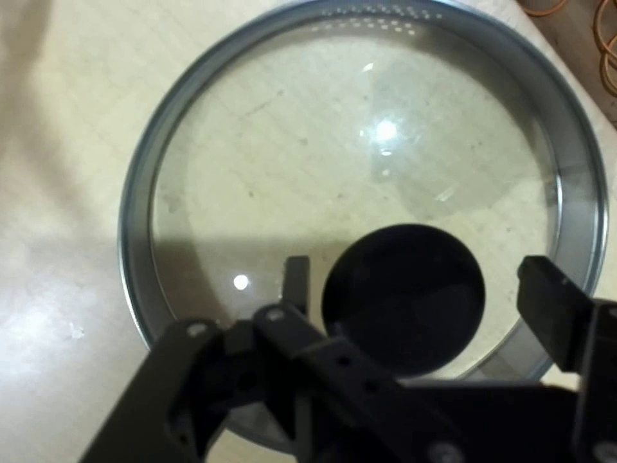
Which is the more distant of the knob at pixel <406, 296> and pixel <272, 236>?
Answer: pixel <272, 236>
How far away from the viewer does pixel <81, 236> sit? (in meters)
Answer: ~0.227 m
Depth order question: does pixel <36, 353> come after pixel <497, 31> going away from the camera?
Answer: yes
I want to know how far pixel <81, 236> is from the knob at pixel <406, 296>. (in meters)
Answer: ~0.159 m
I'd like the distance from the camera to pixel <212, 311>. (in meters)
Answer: ~0.241 m
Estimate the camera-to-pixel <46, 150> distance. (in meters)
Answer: ~0.216 m
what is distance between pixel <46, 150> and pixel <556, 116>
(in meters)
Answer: ~0.232 m
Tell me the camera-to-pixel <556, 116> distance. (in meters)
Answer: ~0.214 m
